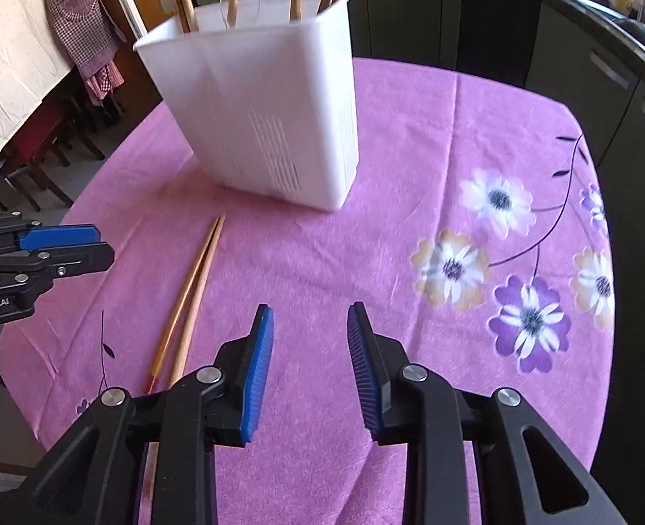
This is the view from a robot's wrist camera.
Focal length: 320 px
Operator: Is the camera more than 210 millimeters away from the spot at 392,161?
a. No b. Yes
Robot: b
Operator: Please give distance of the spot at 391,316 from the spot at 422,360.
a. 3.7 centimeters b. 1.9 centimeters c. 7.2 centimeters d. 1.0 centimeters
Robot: a
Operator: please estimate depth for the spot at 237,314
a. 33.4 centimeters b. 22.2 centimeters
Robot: b
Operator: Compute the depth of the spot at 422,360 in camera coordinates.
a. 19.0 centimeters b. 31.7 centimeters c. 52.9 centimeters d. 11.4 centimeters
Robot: a
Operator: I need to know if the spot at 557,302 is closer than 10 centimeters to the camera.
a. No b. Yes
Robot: a
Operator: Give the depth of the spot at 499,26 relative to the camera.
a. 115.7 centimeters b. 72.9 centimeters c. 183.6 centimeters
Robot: b
